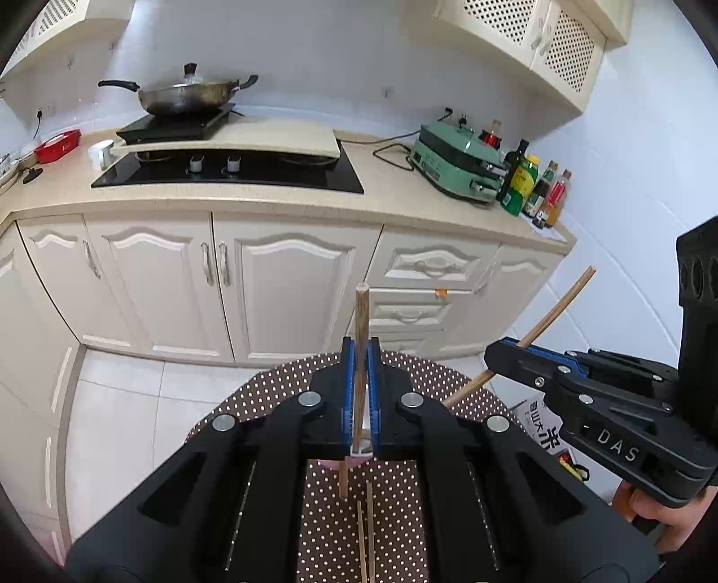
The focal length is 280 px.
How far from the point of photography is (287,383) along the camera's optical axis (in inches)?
14.20

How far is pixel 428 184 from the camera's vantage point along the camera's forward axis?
0.84 meters

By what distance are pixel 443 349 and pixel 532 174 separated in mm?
824

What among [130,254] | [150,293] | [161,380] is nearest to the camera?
[130,254]

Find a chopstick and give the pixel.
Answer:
[361,314]

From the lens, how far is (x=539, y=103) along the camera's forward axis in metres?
0.91

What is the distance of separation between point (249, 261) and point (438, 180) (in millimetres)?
596

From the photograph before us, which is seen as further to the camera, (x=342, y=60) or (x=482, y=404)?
(x=342, y=60)

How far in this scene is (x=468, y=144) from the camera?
725mm

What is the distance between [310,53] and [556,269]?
1.28 meters

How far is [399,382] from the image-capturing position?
0.288ft

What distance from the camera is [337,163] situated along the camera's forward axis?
0.77 metres

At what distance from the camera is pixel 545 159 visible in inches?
37.86

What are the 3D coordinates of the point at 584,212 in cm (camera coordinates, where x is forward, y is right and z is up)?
(80.1, 87.8, 25.4)

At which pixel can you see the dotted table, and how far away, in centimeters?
(278,380), 36.1 centimeters

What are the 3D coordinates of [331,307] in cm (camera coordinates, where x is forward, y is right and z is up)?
(83.3, -8.7, -9.3)

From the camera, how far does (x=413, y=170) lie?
0.91 metres

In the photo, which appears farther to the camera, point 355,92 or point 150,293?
point 355,92

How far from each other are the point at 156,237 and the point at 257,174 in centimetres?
30.0
